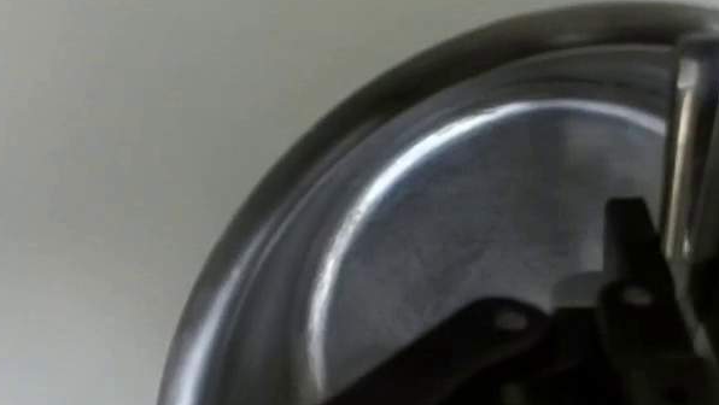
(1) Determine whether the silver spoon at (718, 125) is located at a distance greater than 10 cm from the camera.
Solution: yes
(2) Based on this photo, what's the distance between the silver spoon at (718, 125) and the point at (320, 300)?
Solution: around 11.0 cm
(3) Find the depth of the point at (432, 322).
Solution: around 22.1 cm
